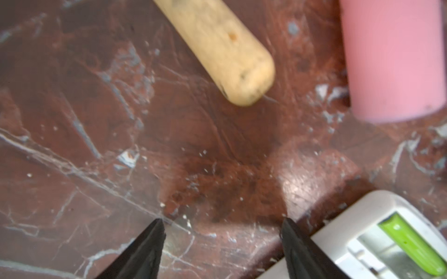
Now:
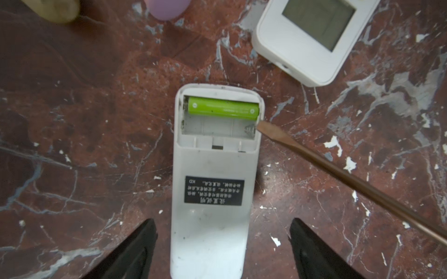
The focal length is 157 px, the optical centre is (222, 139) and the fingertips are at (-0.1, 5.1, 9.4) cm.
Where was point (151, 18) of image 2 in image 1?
[334, 104]
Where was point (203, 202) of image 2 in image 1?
out of view
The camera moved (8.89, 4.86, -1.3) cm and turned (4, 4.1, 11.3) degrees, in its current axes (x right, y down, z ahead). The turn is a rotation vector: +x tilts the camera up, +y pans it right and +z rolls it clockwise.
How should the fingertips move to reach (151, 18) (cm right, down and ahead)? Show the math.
Same point in image 1: (334, 104)
Lens distortion: small
With the camera's turn undone = (334, 104) rotated by (-4, -4.1, -11.3) degrees = (309, 98)
Parallax in x = 309 - 151 = 158 px
Pixels from centre = 309 - 222 = 87 px
Depth = (focal length * move right - pixels from centre * move ahead) / parallax = (157 * 8.89 - 87 * (-1.3)) / 158 = (1395.73 - (-113.1)) / 158 = 1508.83 / 158 = 9.5 cm
Right of the camera: about -4.4 cm
Down from the camera: about -6.9 cm
Offset = (right, down, depth) - fingertips = (-4.4, -6.9, 9.5) - (-0.1, 5.1, 9.4) = (-4.3, -12.0, 0.1) cm
Would the fingertips close on that exact spot? no
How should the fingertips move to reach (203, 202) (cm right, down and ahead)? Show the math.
Same point in image 1: out of view, so can't triangulate
Depth: about 10.1 cm
Right of the camera: about -1.3 cm
Down from the camera: about 3.8 cm
Offset = (right, down, depth) - fingertips = (-1.3, 3.8, 10.1) - (-0.1, 5.1, 9.4) = (-1.2, -1.3, 0.7) cm
Would the fingertips close on that exact spot? maybe
